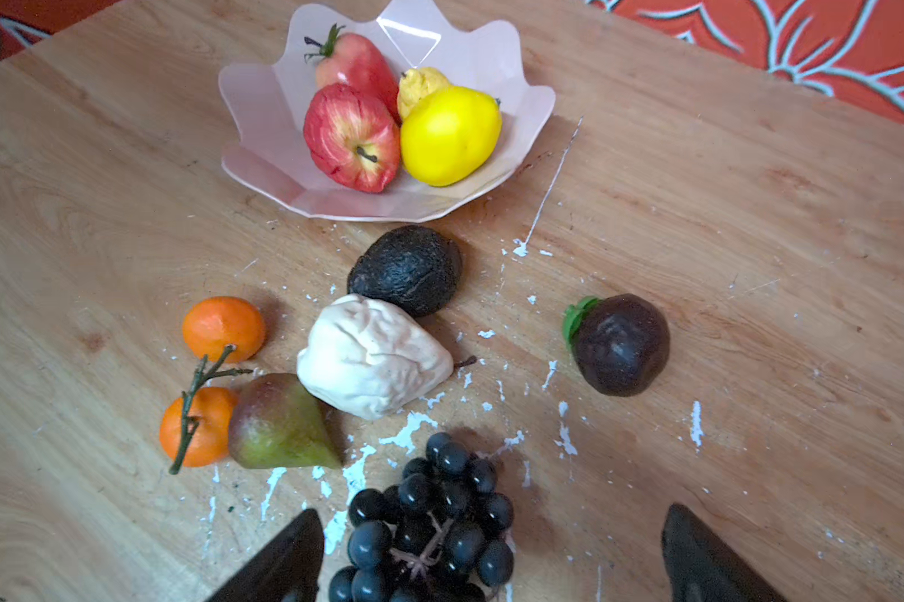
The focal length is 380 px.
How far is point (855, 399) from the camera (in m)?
0.270
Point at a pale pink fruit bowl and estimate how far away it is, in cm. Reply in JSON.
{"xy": [267, 93], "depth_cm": 31.5}
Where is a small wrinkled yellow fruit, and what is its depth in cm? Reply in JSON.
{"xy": [419, 81], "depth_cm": 31.1}
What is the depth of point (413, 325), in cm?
23.1
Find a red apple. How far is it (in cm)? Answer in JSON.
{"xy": [348, 131], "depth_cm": 26.9}
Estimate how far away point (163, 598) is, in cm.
20.4
